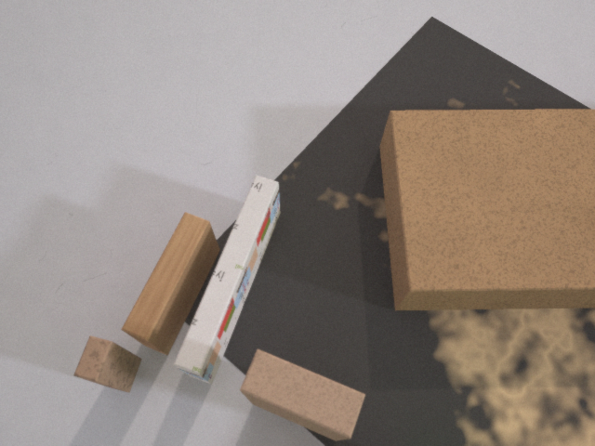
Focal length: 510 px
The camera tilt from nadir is 24 degrees.
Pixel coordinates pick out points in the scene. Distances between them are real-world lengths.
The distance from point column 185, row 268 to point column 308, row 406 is 0.098 metres.
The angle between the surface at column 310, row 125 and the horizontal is 0 degrees.
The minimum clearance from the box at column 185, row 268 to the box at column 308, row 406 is 0.054 metres.
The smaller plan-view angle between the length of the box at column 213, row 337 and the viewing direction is 18 degrees.
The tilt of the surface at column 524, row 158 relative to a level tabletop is 0 degrees.
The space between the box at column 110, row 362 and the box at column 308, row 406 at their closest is 0.066 metres.
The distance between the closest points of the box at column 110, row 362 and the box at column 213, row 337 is 0.029 metres.
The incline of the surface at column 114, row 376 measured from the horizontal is 90 degrees.
